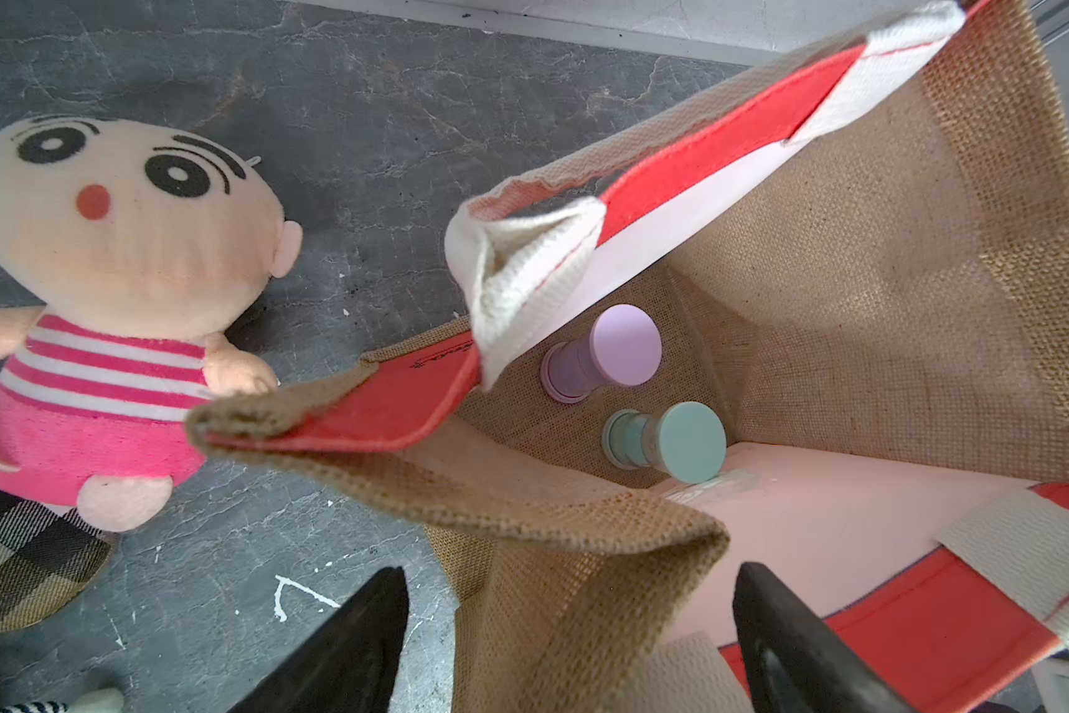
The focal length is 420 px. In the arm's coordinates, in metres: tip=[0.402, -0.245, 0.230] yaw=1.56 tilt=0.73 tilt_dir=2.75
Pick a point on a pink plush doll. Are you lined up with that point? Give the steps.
Pink plush doll: pixel (126, 216)
Going straight down, the gripper lands at: (475, 497)
Gap right in the picture ≈ -0.163 m
Gap up in the picture ≈ 0.124 m
Picture right, in the arm's axes = (cos(yaw), sin(yaw)) = (cos(1.56), sin(1.56)) = (0.011, 1.000)
Picture up, in the arm's axes = (-sin(yaw), cos(yaw)) = (-1.000, 0.011)
Move = gap right × picture right + gap up × picture up = -0.163 × (0.011, 1.000) + 0.124 × (-1.000, 0.011) = (-0.126, -0.162) m
New position = tip + move = (0.402, -0.245) + (-0.126, -0.162) = (0.276, -0.407) m
Length of the move = √((-0.126)² + (-0.162)²) = 0.205 m
Lined up (within 0.02 m)? 0.205 ≥ 0.02, so no
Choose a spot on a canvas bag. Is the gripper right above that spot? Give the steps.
Canvas bag: pixel (894, 309)
Going straight down, the gripper lands at: (475, 497)
Gap right in the picture ≈ 0.175 m
Gap up in the picture ≈ 0.092 m
Picture right, in the arm's axes = (cos(yaw), sin(yaw)) = (cos(1.56), sin(1.56)) = (0.011, 1.000)
Picture up, in the arm's axes = (-sin(yaw), cos(yaw)) = (-1.000, 0.011)
Move = gap right × picture right + gap up × picture up = 0.175 × (0.011, 1.000) + 0.092 × (-1.000, 0.011) = (-0.090, 0.176) m
New position = tip + move = (0.402, -0.245) + (-0.090, 0.176) = (0.312, -0.069) m
Length of the move = √((-0.090)² + 0.176²) = 0.198 m
Lined up (within 0.02 m)? 0.198 ≥ 0.02, so no
